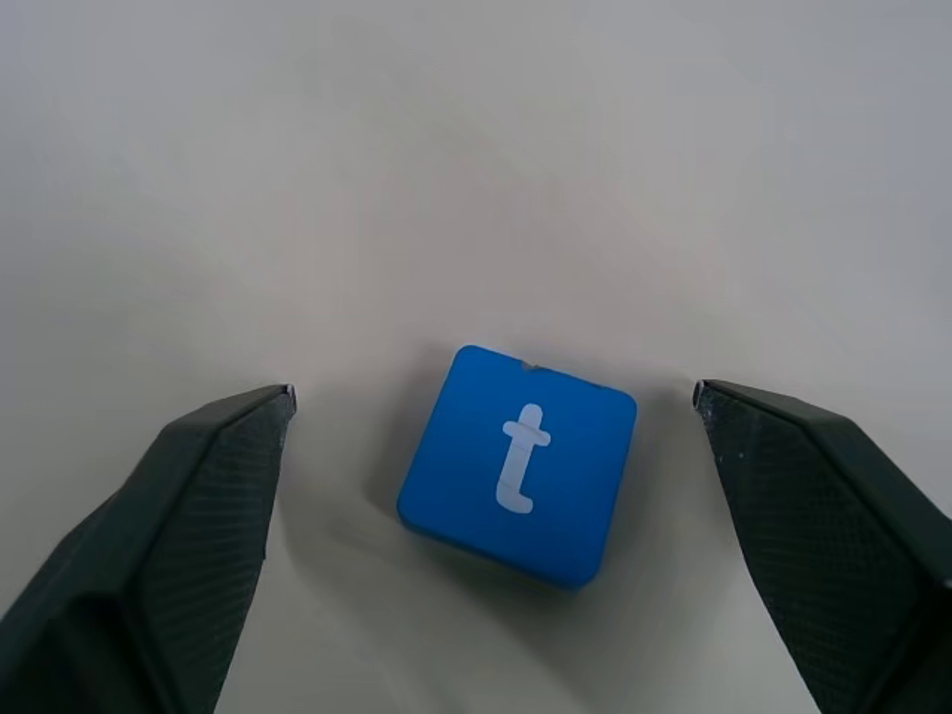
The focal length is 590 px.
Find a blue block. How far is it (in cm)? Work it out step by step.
Pixel: (513, 479)
Opposite edges: (426, 434), (614, 496)
Size in pixels = √((614 − 426)² + (496 − 434)²) = 198 px
Actual size ≈ 3.0 cm
Depth = focal length × actual size ÷ size in pixels = 590 × 3.0 ÷ 198 = 8.9 cm
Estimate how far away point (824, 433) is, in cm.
7.0
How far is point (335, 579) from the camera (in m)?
0.095
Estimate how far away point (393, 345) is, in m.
0.112
